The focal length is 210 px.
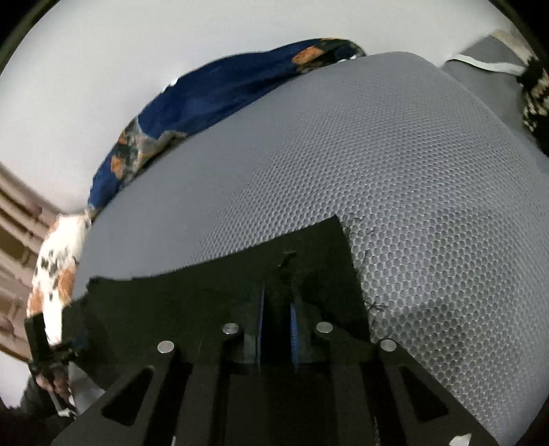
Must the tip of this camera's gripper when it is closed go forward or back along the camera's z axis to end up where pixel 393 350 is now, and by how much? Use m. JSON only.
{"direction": "back", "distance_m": 0.066}

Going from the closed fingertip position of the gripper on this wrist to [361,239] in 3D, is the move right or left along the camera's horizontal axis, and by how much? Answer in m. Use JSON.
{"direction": "right", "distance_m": 0.063}

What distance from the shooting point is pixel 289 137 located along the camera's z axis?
0.772 feet

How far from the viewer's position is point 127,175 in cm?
49.2

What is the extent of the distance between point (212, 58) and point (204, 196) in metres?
0.327

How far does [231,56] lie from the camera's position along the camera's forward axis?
1.015ft

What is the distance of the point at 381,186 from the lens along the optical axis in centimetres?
15.2

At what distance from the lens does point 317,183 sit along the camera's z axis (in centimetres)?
18.5

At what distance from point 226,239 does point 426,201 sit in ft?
0.600

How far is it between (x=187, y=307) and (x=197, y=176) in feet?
0.652

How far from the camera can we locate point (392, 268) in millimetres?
124

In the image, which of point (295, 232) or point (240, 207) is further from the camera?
point (240, 207)

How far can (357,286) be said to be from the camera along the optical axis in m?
0.127

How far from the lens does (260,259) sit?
175 mm

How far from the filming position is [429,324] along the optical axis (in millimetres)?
95

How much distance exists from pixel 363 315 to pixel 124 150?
0.605 m

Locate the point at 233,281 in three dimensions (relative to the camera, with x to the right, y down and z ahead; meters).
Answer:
(-0.033, 0.041, 0.177)

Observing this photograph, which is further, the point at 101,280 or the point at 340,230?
the point at 101,280

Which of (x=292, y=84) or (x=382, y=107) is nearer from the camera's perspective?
(x=382, y=107)

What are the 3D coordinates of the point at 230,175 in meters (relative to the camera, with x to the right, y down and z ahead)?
(-0.053, -0.073, 0.256)

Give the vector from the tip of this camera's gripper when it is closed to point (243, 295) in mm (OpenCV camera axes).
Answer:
(-24, 13, 35)

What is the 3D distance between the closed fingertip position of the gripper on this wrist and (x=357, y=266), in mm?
59

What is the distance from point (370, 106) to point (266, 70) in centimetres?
21.3

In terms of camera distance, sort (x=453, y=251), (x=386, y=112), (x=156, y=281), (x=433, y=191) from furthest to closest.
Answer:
(x=156, y=281) → (x=386, y=112) → (x=433, y=191) → (x=453, y=251)

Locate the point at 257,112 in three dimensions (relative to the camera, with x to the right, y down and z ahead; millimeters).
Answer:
(-24, -196, 304)

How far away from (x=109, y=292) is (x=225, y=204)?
28.4 cm

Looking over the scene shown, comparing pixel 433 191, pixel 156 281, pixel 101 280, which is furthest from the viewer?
pixel 101 280
